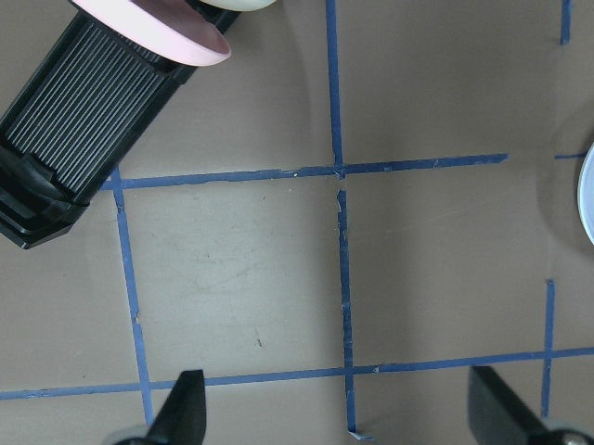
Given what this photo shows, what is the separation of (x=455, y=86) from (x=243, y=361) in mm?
383

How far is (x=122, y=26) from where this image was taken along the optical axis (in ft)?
0.876

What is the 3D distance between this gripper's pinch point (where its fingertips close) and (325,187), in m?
0.320

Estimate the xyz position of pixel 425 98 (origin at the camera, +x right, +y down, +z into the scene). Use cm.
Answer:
(13.2, -13.2, 45.1)

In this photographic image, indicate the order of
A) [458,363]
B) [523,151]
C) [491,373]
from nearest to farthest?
[491,373], [523,151], [458,363]

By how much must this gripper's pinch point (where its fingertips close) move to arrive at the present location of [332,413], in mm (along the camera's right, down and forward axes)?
(27, 171, 357)

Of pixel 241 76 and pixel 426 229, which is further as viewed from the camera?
pixel 426 229

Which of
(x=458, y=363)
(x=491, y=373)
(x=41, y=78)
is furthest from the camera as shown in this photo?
(x=458, y=363)

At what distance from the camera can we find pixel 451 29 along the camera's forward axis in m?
0.438

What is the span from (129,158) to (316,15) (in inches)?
9.54

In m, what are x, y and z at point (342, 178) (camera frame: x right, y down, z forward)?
(0.046, -0.049, 0.464)

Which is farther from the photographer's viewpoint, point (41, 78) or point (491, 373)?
point (41, 78)

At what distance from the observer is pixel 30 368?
1.620 feet

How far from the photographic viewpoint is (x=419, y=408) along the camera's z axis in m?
0.520

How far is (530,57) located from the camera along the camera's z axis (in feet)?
1.463

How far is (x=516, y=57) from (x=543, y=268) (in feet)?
0.767

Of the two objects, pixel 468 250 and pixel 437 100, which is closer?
pixel 437 100

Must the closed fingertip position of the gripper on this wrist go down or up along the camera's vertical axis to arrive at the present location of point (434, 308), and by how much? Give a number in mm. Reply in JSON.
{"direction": "down", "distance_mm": 39}

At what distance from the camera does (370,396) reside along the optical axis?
0.514m

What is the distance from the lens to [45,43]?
0.426 metres

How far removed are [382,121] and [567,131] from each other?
0.200 meters

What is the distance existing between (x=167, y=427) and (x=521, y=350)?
1.659 feet

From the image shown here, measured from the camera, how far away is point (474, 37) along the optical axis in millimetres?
441

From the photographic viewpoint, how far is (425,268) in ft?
1.596

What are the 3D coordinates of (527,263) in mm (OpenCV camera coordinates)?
(259, 45, 489)

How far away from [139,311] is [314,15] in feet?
1.211

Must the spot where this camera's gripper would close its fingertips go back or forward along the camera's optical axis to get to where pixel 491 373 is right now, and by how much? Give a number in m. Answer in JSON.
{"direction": "back", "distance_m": 0.023}
